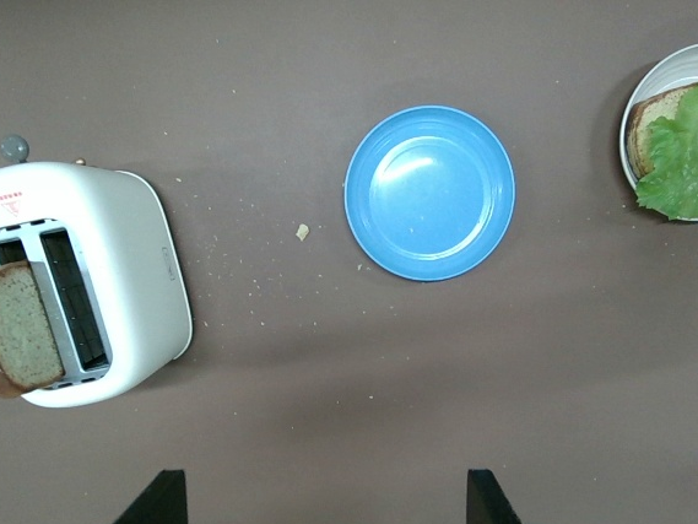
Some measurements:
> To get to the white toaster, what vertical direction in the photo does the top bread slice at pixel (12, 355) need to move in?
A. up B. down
A
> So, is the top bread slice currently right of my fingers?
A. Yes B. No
B
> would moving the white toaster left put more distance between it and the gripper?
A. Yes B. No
A
